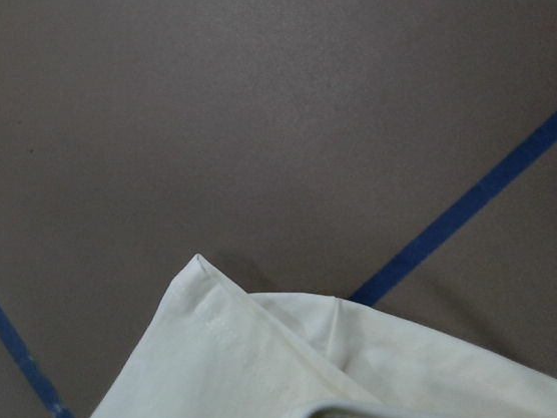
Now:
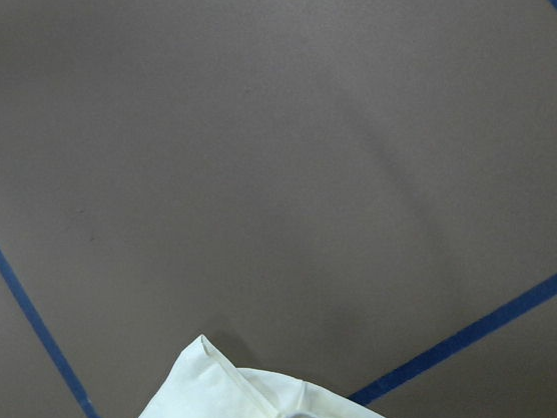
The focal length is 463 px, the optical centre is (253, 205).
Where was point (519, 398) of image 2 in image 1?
out of view
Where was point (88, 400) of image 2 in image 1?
[30, 356]
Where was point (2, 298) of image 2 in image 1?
out of view
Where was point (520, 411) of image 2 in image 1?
out of view
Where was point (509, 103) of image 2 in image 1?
out of view
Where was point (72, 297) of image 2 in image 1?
[8, 226]
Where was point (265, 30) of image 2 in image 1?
out of view
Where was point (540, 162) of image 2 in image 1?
out of view
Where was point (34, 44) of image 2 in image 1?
out of view
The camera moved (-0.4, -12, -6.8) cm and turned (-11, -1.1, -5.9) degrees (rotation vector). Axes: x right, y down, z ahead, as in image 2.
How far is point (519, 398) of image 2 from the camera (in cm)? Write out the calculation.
In image 1: out of view, so can't triangulate
Estimated depth ≈ 26.7 cm
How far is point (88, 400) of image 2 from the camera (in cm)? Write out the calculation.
In image 1: (30, 356)
Lens distortion: small
Without the rotation = (30, 356) rotated by (11, 1.1, 5.9) degrees = (40, 240)
Disparity in y = 240 - 400 = -160 px
Pixels from centre = 240 - 205 = 35 px
Depth = (focal length × move down - pixels from centre × move ahead) / disparity = (463 × (-12) - 35 × (-6.8)) / (-160) = (-5556 - (-238)) / (-160) = -5318 / (-160) = 33.2 cm
